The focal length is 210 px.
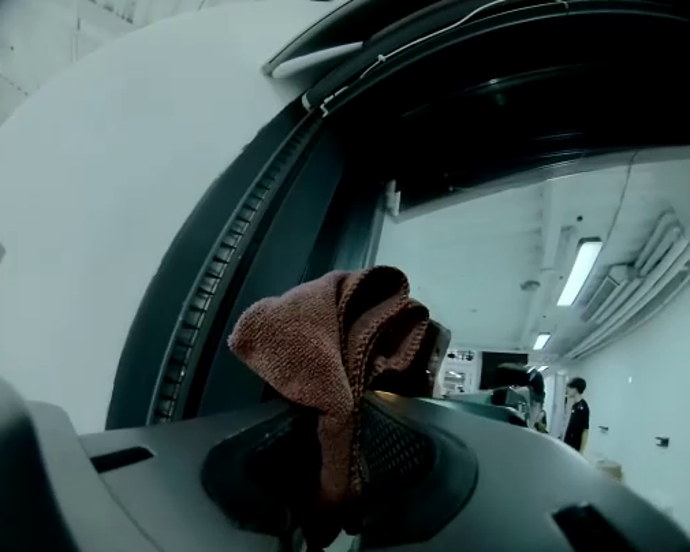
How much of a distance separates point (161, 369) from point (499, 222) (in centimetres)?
212.9

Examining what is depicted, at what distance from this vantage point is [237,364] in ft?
0.508

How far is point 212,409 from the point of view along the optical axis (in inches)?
5.15

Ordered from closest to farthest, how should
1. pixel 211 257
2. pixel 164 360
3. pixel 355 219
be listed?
1. pixel 164 360
2. pixel 211 257
3. pixel 355 219

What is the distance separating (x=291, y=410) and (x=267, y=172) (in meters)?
0.225

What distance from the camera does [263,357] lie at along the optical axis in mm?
74

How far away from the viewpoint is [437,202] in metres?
0.392

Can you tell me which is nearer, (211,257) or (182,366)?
(182,366)

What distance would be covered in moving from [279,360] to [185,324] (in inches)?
4.55

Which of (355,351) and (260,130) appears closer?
(355,351)

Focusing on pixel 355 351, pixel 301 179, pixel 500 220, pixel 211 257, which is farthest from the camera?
pixel 500 220

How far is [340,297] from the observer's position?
9.5 cm

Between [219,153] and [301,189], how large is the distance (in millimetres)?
104

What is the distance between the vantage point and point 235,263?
168 millimetres

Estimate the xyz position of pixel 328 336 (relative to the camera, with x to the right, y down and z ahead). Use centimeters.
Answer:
(-0.7, 2.5, 8.3)

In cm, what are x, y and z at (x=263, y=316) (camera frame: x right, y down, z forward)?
(-3.4, 1.6, 8.0)

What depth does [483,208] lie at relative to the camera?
1514mm

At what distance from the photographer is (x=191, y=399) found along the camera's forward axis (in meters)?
0.122

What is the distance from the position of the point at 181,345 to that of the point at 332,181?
0.843 feet

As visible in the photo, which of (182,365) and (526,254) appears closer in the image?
(182,365)

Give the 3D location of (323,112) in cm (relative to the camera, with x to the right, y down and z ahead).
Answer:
(-3.3, -24.6, 26.9)

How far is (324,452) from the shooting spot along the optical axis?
74 mm

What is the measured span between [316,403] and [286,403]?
12mm
